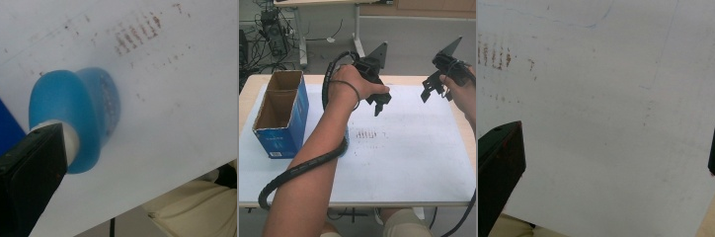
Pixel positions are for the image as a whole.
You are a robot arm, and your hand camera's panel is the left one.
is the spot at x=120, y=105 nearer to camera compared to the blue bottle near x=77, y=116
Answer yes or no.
no
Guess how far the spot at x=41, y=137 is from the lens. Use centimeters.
Its depth is about 9 centimeters.
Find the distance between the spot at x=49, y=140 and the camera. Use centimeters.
About 9 centimeters from the camera.
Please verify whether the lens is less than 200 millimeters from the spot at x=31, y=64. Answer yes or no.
no
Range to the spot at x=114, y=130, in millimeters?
It's 329 millimeters away.
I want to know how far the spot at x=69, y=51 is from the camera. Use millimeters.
Depth: 309 millimeters.
